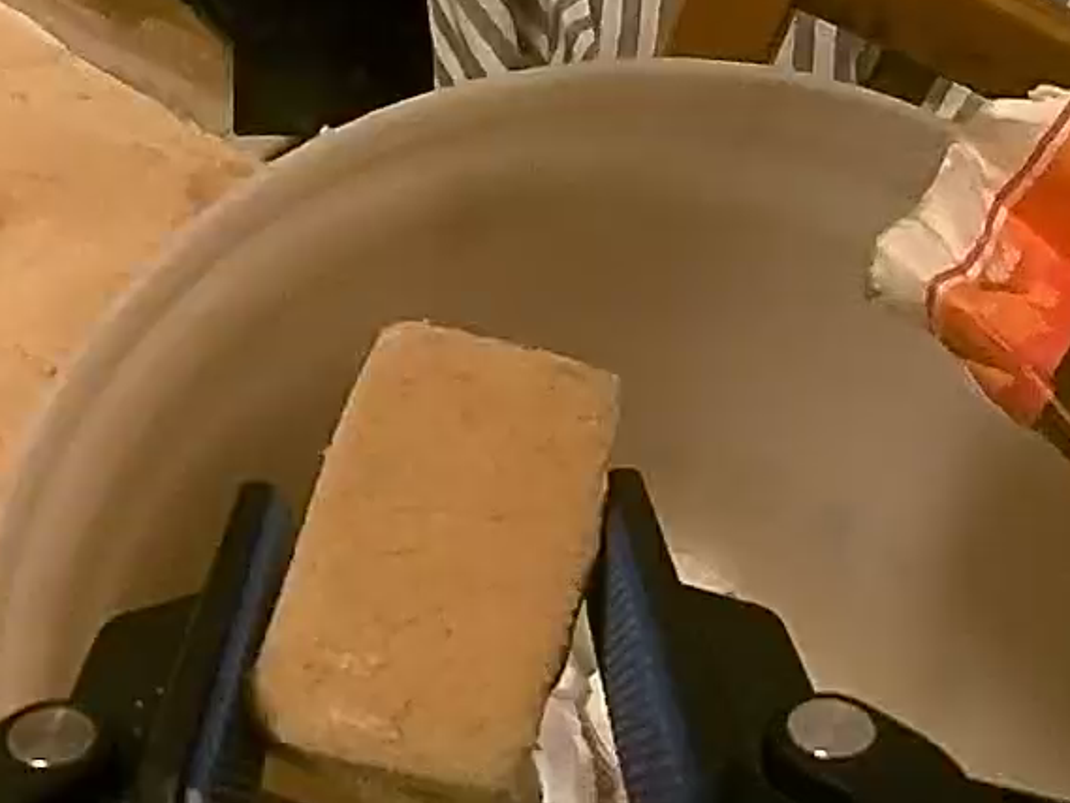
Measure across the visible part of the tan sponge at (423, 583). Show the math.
Real size: about 2.5 cm
Endpoints: (291, 546), (573, 625)
Size in the image = sqrt((573 - 291)^2 + (625 - 546)^2) = 293 px
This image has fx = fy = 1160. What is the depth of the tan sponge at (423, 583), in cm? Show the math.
Depth = focal length * real size / size in the image = 1160 * 2.5 / 293 = 9.9 cm
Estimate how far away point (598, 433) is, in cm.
11.0
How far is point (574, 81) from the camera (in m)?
0.224
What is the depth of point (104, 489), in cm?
16.8
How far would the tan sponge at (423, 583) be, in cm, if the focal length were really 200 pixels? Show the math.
Depth = focal length * real size / size in the image = 200 * 2.5 / 293 = 1.7 cm
